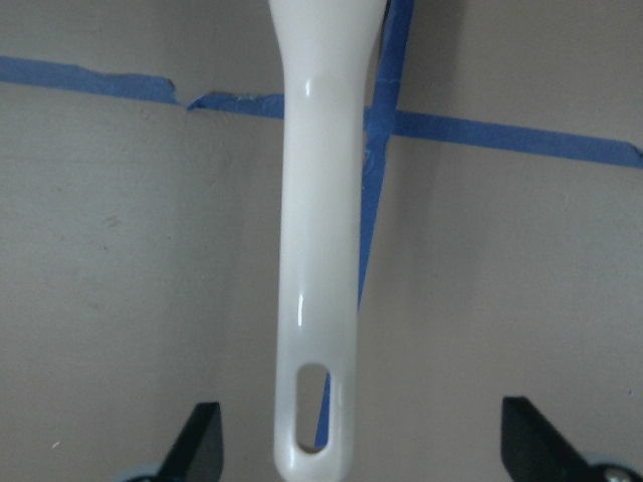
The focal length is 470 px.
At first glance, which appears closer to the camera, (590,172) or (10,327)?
(590,172)

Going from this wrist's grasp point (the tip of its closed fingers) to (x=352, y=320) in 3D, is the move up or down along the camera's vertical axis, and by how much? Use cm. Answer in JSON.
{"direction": "up", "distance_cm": 3.5}

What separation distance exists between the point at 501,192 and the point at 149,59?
0.152 metres

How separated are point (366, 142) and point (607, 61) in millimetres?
96

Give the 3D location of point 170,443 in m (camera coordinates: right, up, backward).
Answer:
(-0.083, -0.109, -0.253)

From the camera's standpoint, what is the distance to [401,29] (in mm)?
173

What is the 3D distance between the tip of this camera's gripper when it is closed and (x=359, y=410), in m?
0.086

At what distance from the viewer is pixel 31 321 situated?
0.227 meters

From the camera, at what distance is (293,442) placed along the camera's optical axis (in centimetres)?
13.8

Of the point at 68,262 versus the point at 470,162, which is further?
the point at 68,262

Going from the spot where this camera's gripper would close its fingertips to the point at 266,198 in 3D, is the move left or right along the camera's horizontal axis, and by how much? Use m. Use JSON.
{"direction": "left", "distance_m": 0.036}

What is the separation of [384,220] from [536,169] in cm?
6.6

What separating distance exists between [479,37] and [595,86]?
5.0 cm

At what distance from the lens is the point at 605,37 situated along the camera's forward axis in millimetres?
174

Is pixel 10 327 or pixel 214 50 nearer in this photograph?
pixel 214 50

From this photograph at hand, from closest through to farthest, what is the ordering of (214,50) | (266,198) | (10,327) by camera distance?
(214,50), (266,198), (10,327)

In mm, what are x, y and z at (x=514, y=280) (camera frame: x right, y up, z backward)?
(87, -17, -212)

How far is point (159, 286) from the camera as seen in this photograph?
218 millimetres

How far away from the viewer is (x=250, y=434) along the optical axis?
250 mm

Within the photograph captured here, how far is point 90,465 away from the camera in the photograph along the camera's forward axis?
0.856ft

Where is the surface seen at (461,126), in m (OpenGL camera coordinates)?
(0.055, 0.047, -0.187)

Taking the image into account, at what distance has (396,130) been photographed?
0.615ft

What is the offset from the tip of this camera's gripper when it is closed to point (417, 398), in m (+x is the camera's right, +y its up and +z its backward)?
(0.036, -0.022, -0.077)

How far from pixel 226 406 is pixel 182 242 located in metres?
0.093

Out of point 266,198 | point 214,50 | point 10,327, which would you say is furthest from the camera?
point 10,327

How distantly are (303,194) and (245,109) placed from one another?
7.3cm

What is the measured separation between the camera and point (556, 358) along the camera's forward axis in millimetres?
227
